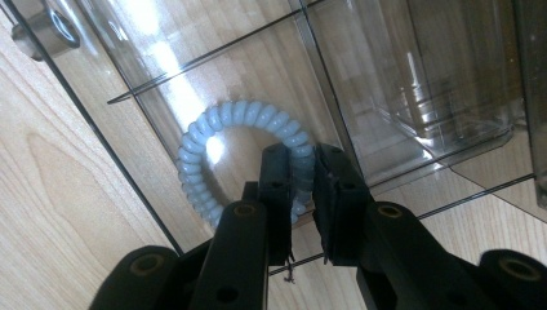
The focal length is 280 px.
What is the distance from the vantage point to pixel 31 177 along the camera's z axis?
0.11 meters

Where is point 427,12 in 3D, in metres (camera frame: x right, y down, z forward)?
(0.055, -0.051, 0.098)

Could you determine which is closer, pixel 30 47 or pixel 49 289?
pixel 30 47

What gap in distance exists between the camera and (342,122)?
0.11 meters

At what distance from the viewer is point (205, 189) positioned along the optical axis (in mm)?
107

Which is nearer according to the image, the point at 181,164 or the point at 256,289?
the point at 256,289

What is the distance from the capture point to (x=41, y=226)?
116 mm

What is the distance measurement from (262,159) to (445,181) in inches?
3.44

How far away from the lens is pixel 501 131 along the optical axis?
116mm

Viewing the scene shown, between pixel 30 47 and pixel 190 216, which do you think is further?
pixel 190 216

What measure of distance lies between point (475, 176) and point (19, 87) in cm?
18.3

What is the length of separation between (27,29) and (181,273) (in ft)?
0.26

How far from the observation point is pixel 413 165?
4.69 inches

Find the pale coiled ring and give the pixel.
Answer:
[241, 158]

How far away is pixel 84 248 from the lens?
0.12m

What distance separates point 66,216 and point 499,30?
0.18 m

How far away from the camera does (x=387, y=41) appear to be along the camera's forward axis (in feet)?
0.33

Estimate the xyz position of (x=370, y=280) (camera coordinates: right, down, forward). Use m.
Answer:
(0.025, 0.031, 0.070)
